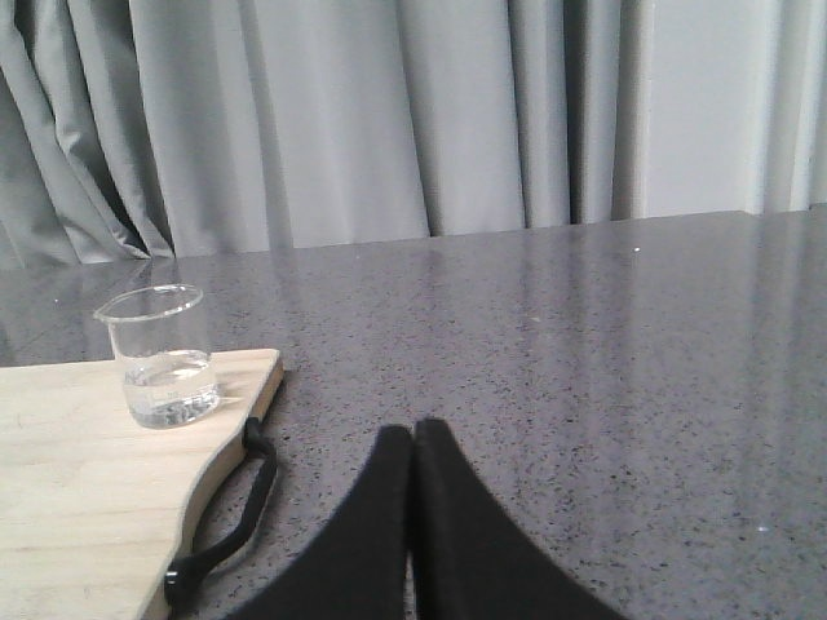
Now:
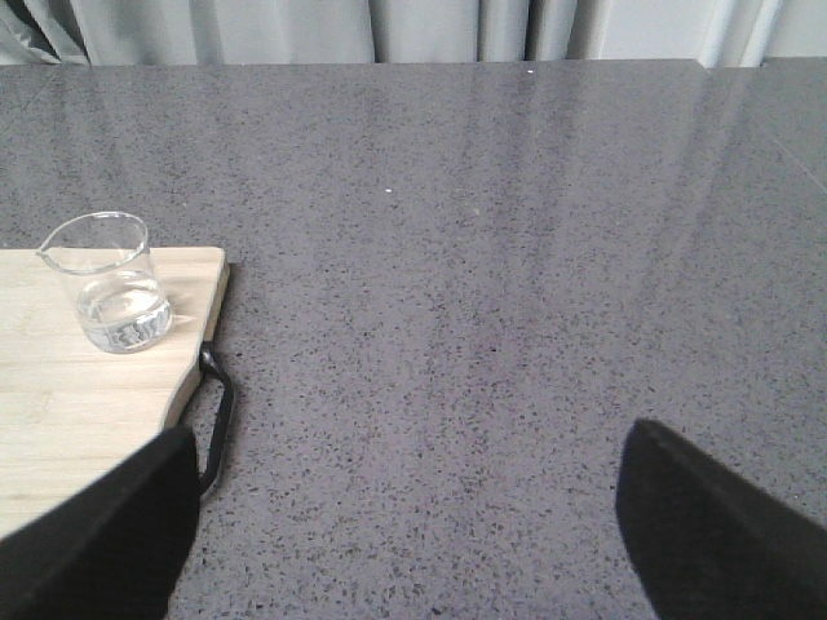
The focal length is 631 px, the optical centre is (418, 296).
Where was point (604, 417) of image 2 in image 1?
[715, 473]
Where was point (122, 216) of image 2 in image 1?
[179, 290]
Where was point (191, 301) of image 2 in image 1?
[242, 387]
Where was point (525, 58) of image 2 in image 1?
[571, 223]
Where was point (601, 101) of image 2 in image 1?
[652, 242]
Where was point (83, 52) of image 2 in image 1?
[170, 246]
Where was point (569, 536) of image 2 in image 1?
[696, 591]
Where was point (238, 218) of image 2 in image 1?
[295, 339]
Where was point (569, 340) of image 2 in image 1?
[657, 408]
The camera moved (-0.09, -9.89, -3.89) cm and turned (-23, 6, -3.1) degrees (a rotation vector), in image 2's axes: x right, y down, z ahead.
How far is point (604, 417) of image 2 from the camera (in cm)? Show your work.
In image 1: (715, 473)
Lens distortion: small
With the camera's turn undone = (715, 473) rotated by (23, -6, 3.1) degrees = (627, 226)
Shift in y = 226 - 417 = -191 px
Pixels from centre = 226 - 296 = -70 px
Depth = (focal length × move down - pixels from centre × move ahead) / shift = (631 × (-9.89) - (-70) × (-3.89)) / (-191) = (-6240.59 - 272.3) / (-191) = -6512.89 / (-191) = 34.1 cm
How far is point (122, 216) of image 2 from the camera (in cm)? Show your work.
In image 1: (179, 290)
Lens distortion: small
With the camera's turn undone = (179, 290) rotated by (23, -6, 3.1) degrees = (79, -4)
Shift in y = -4 - 216 = -220 px
Pixels from centre = -4 - 296 = -300 px
Depth = (focal length × move down - pixels from centre × move ahead) / shift = (631 × (-9.89) - (-300) × (-3.89)) / (-220) = (-6240.59 - 1167) / (-220) = -7407.59 / (-220) = 33.7 cm
